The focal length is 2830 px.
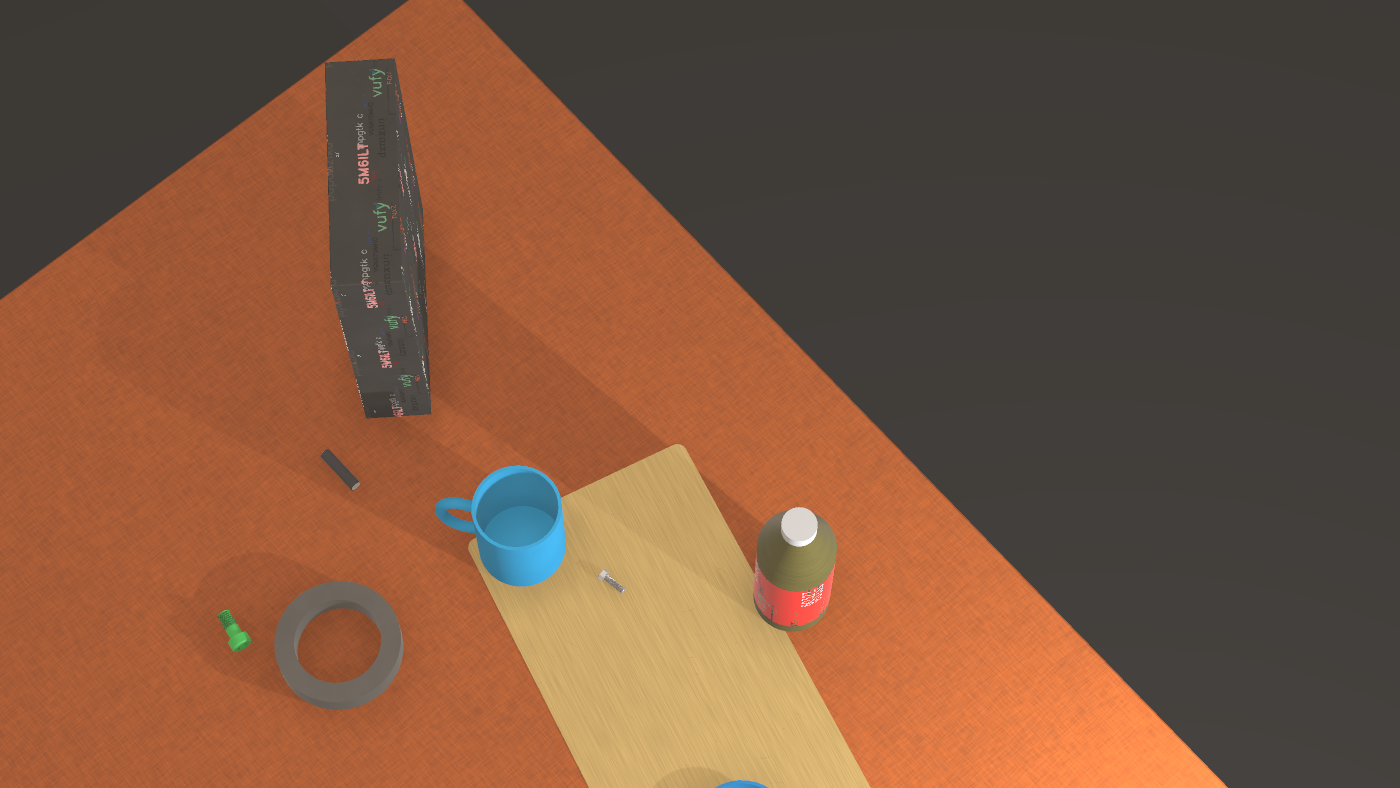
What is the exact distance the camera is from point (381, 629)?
2.480 m

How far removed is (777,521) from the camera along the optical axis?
2390 millimetres

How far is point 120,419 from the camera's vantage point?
2581mm

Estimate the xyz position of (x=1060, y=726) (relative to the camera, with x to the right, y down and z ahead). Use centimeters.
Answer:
(31.5, 29.0, 247.5)

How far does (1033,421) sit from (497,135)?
1.045 meters

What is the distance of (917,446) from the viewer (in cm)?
348.7

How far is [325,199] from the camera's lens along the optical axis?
2668 mm

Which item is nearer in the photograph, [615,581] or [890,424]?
[615,581]

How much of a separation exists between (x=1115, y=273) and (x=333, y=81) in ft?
4.778

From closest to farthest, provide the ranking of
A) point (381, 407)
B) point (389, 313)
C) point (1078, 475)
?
point (389, 313)
point (381, 407)
point (1078, 475)

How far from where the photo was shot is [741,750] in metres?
2.464

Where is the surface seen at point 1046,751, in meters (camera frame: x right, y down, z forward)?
(0.302, 0.311, 2.466)

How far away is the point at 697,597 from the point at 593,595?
0.092m

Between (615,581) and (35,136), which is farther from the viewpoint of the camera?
(35,136)

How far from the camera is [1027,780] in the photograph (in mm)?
2456

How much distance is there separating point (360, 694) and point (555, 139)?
57.8 centimetres

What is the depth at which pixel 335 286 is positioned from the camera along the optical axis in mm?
2319
